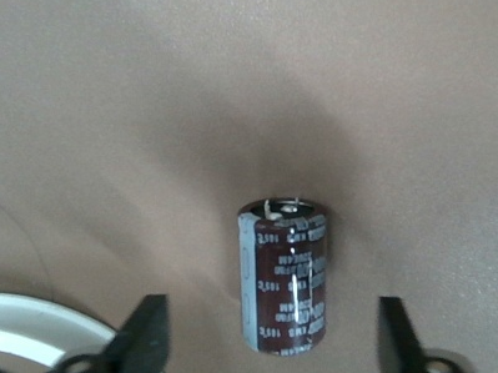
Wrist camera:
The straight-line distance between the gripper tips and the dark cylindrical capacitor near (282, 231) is 38 millimeters.
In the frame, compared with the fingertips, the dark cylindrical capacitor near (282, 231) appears higher.
